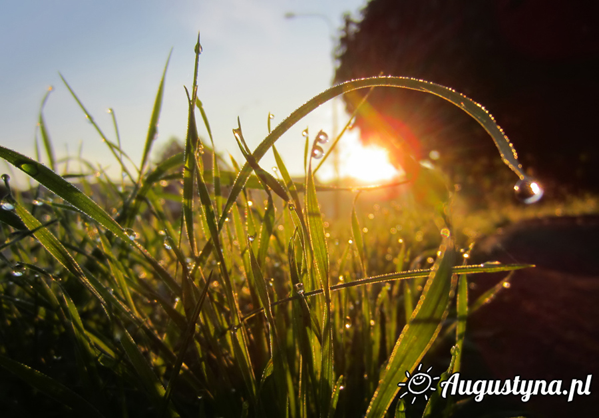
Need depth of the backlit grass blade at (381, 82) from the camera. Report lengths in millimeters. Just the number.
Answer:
111
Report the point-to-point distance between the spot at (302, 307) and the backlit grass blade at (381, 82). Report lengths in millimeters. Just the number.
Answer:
64
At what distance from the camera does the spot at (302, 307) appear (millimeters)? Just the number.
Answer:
119
